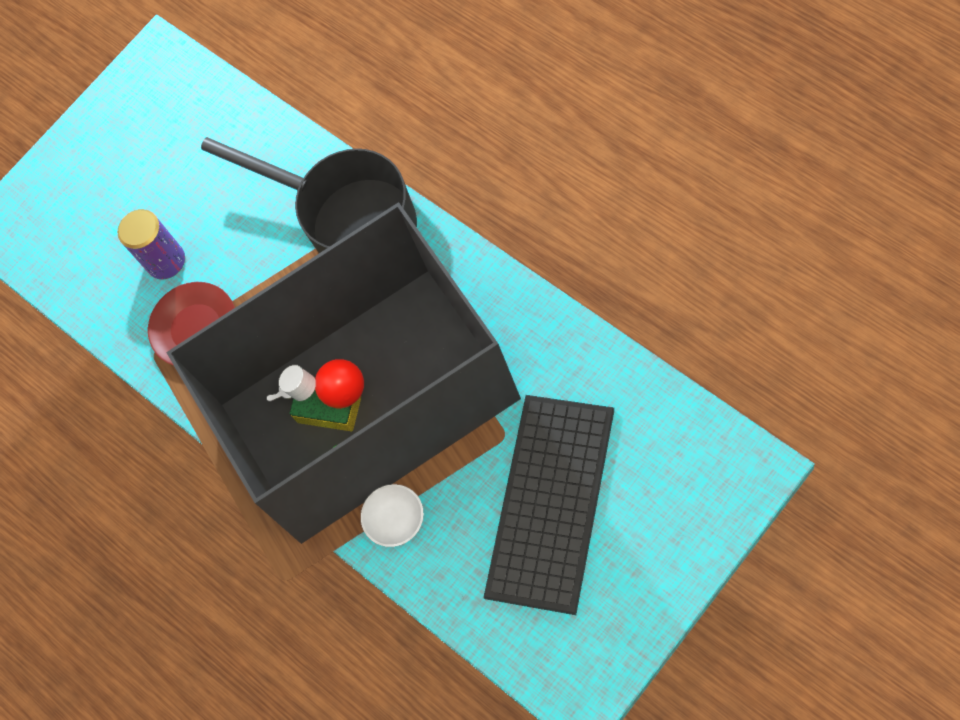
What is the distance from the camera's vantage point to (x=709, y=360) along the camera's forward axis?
286.4cm

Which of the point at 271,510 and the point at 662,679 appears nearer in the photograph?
the point at 271,510

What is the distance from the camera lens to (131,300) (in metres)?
2.304

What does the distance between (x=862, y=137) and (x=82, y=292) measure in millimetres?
1588

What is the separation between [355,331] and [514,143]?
101.6 centimetres

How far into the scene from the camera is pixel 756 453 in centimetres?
205.3

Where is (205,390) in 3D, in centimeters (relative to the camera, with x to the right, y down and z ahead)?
(-39.7, 4.4, 212.5)

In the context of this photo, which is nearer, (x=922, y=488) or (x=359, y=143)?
(x=922, y=488)

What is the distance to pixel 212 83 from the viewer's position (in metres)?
2.426

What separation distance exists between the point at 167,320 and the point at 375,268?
1.194 ft

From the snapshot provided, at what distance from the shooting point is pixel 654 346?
9.492 ft

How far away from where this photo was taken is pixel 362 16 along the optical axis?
3.287 meters

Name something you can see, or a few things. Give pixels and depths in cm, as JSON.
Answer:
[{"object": "pot", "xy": [332, 189], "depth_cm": 229.9}, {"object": "bowl", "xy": [392, 515], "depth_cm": 210.3}]

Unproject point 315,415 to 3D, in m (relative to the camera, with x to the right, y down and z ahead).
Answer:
(-0.239, 0.081, 2.135)

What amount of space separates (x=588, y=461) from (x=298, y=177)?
2.026ft

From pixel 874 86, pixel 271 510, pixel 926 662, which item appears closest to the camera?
pixel 271 510

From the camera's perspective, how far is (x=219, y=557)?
2.883m

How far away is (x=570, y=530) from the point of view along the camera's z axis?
2.043 metres
